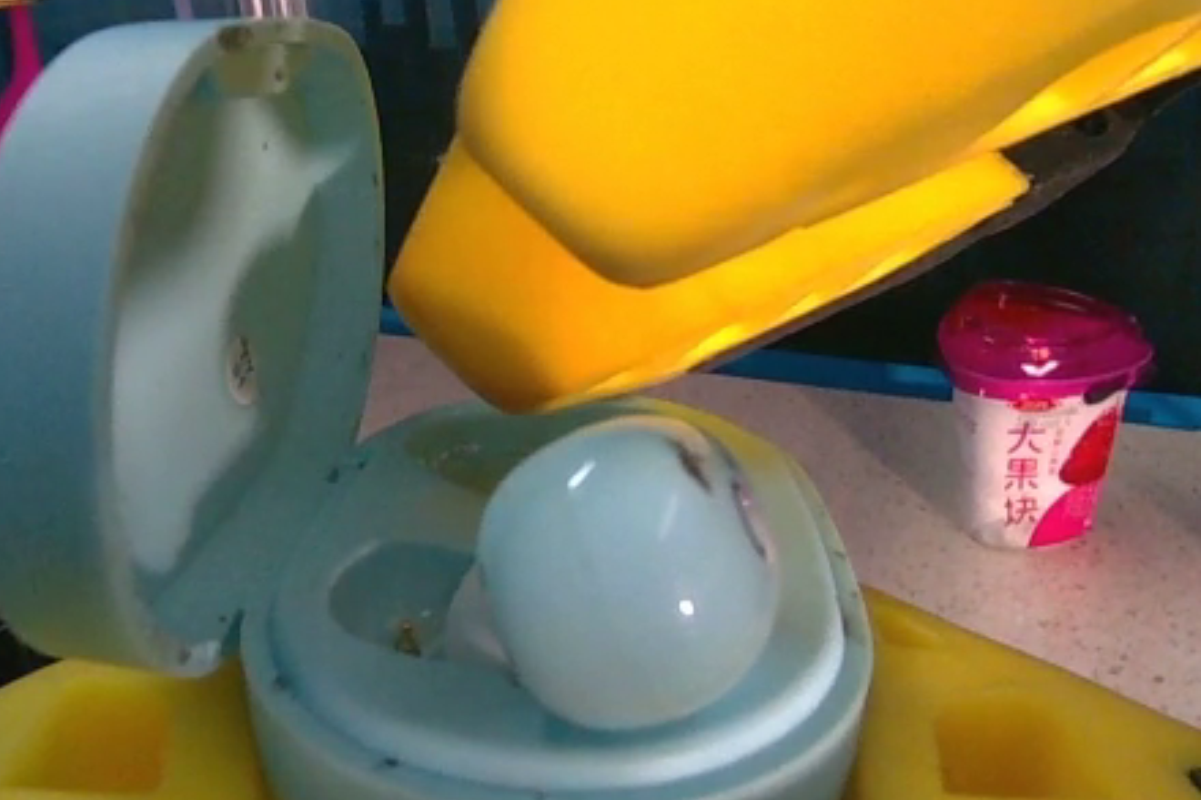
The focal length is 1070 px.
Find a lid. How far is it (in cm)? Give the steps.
Position in the image: (1011, 337)
Edges: (940, 337), (1142, 337)
Size in the image = 1142 - 940 = 202 px
Actual size ≈ 9.0 cm
Distance from the camera = focal length × actual size / size in the image = 1070 × 9.0 / 202 = 47.7 cm
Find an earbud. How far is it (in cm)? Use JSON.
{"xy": [620, 588], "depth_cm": 5.8}
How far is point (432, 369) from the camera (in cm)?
76.9
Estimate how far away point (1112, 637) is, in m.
0.450
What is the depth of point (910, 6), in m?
0.047
